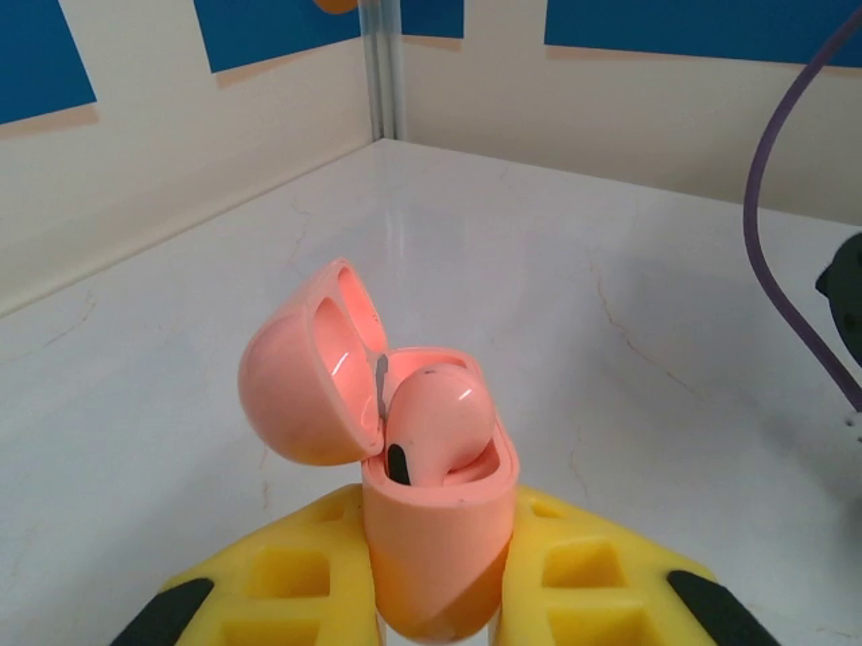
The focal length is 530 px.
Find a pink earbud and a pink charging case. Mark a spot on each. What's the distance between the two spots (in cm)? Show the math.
Pink earbud: at (441, 417), depth ≈ 6.8 cm
Pink charging case: at (438, 539), depth ≈ 6.3 cm
Offset in the image plane ≈ 1.4 cm
Depth offset = 6.8 - 6.3 = 0.5 cm
Straight-line distance = sqrt(offset in the image plane^2 + depth offset^2) = sqrt(1.4^2 + 0.5^2) = 1.5 cm
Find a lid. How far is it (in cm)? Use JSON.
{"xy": [310, 380], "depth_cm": 6.1}
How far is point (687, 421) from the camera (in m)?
0.311
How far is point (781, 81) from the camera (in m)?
0.527
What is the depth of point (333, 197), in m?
0.596
